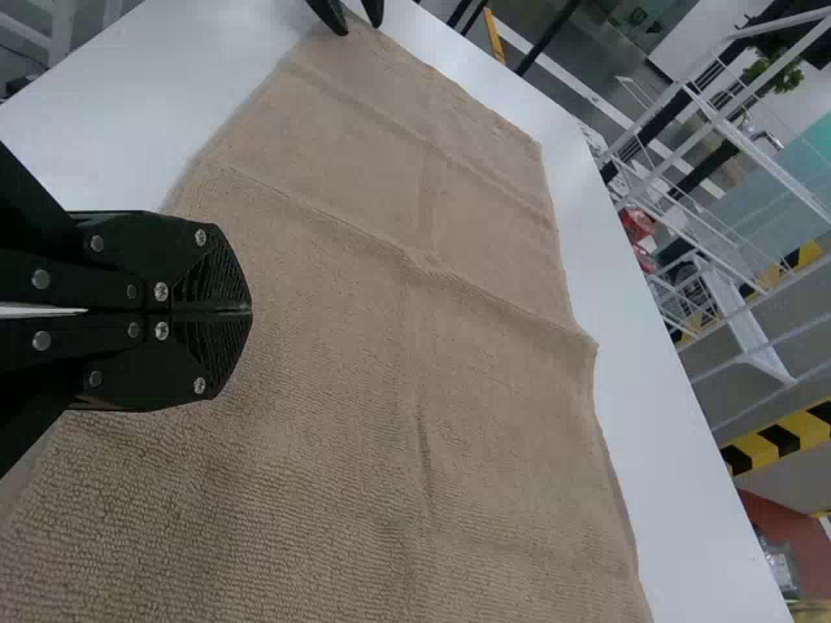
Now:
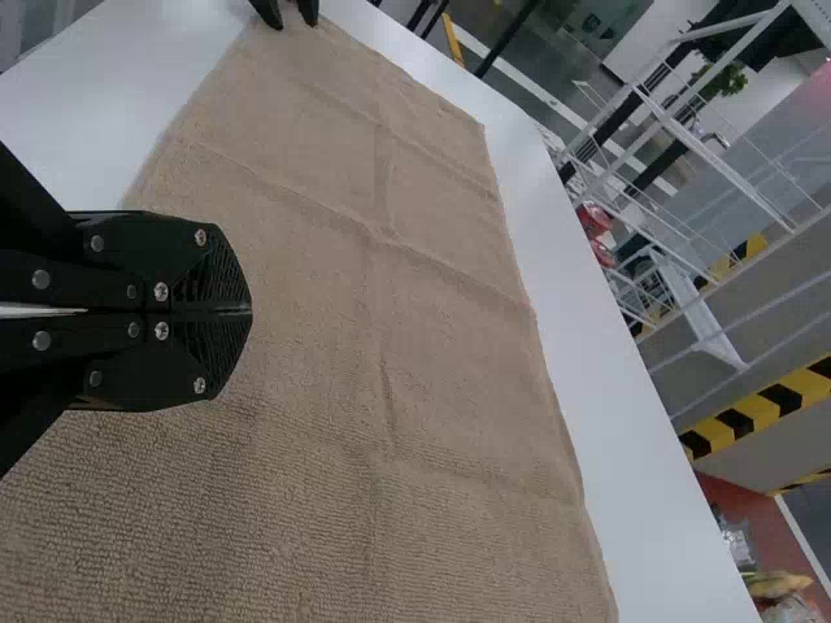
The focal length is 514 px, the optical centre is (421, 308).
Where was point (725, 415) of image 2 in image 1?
[768, 431]
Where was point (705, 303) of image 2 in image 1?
[752, 313]
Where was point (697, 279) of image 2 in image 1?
[743, 287]
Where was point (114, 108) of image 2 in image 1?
[142, 128]
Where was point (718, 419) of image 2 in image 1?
[761, 435]
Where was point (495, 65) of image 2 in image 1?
[537, 61]
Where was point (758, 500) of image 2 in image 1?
[801, 521]
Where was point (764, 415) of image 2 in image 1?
[811, 434]
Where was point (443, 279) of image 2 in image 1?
[486, 312]
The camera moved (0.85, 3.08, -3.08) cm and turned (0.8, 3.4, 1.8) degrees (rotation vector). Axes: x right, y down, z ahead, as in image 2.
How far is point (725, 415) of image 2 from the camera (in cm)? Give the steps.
Match in image 1: (768, 431)
Lens distortion: small
With the camera's turn undone = (768, 431) rotated by (-0.8, -3.4, -1.8) degrees = (730, 424)
Parallax in y = 424 - 415 = 9 px, too small to triangulate
Estimated depth ≈ 204.2 cm
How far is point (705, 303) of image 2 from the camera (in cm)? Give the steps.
Match in image 1: (752, 313)
Lens distortion: small
With the camera's turn undone = (752, 313) rotated by (-0.8, -3.4, -1.8) degrees = (711, 310)
Parallax in y = 310 - 303 = 7 px, too small to triangulate
Estimated depth ≈ 211.0 cm
